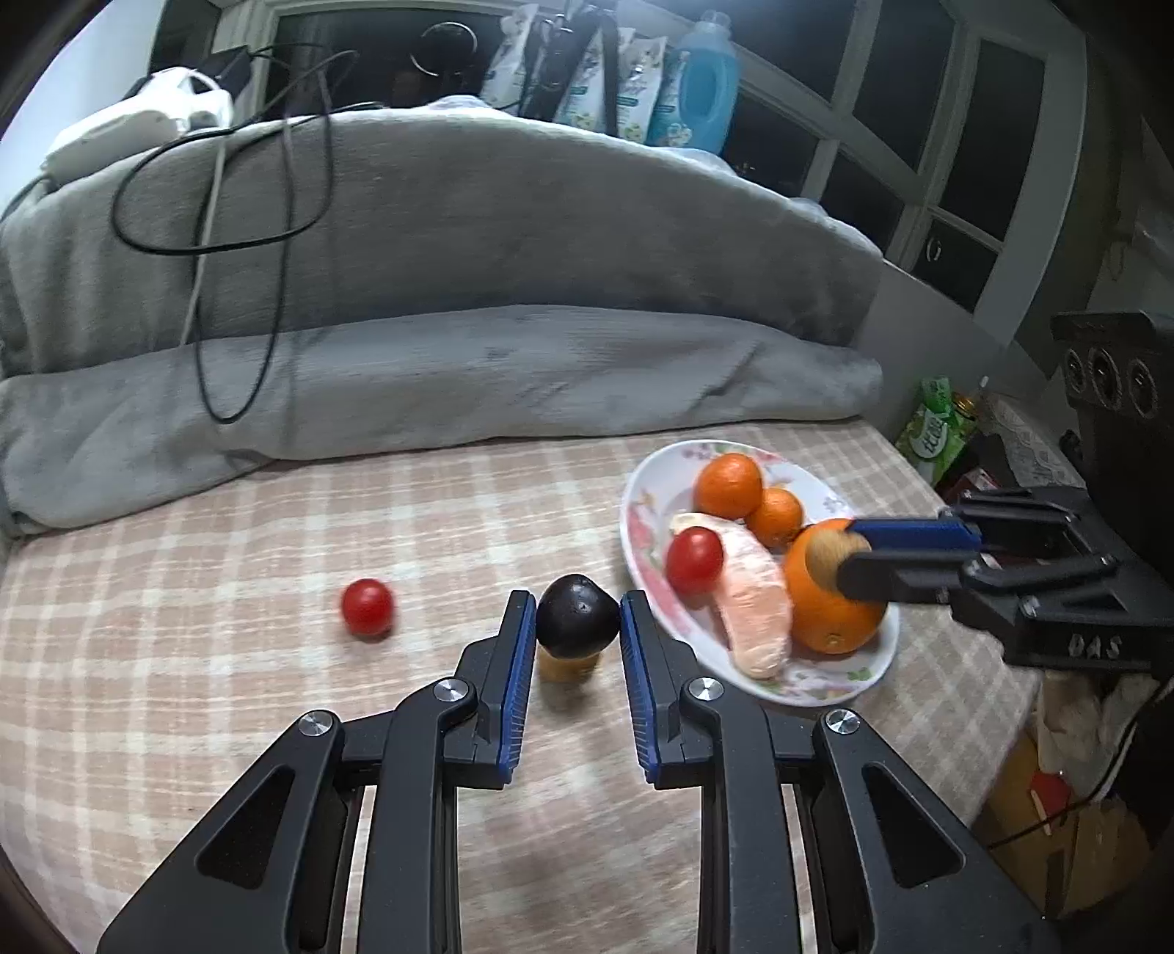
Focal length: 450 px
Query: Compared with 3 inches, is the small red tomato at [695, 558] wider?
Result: No.
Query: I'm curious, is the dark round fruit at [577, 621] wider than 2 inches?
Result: No.
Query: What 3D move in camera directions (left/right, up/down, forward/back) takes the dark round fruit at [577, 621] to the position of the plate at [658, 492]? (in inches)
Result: 1.8 inches to the right, 1.3 inches up and 5.4 inches forward.
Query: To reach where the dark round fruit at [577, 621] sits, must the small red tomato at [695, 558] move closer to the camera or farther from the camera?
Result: Closer.
